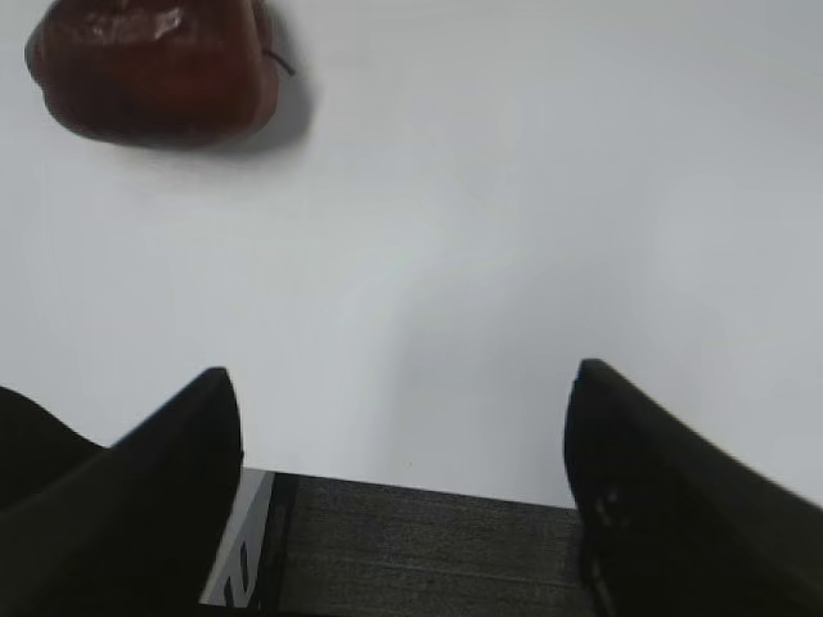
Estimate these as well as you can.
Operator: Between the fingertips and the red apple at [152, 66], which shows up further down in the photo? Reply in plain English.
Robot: The fingertips are further down in the photo.
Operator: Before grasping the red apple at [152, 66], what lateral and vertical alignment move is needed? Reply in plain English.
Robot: Move 78 mm left and 53 mm up to align with the red apple at [152, 66].
